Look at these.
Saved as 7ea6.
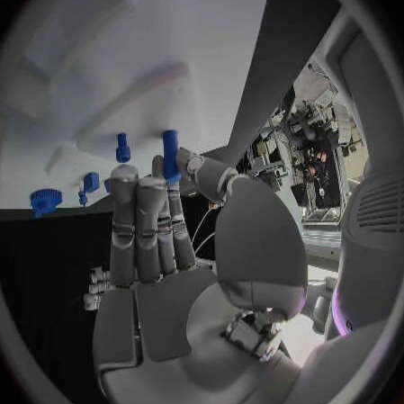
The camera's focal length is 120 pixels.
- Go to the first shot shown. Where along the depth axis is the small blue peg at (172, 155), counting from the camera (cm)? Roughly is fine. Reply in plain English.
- It's roughly 11 cm from the lens.
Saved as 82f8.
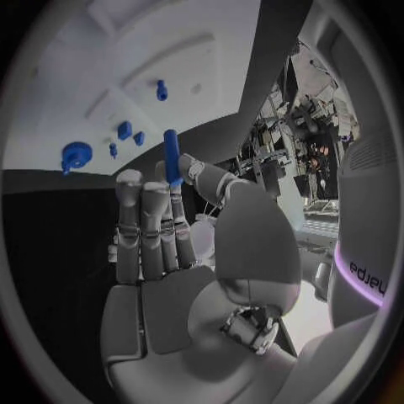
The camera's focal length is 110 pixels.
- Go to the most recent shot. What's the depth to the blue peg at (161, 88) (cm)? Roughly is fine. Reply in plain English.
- Close to 10 cm.
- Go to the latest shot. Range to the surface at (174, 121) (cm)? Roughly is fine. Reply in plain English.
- The surface at (174, 121) sits about 19 cm away.
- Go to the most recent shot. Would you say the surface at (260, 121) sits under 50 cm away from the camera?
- No.
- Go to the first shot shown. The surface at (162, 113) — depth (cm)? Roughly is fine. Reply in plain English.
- I'd say 9 cm.
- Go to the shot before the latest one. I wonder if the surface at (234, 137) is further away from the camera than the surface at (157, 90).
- Yes.
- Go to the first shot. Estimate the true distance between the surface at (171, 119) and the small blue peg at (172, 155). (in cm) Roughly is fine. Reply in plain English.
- Straight line: 3 cm.
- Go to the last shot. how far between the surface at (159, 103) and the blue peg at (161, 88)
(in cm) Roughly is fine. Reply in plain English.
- They're about 4 cm apart.
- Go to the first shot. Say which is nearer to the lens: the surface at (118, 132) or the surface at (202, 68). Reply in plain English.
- The surface at (202, 68) is closest.
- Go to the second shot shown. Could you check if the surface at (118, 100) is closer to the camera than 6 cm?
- No.
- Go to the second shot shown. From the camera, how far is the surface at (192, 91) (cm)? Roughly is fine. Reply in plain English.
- 14 cm, roughly.
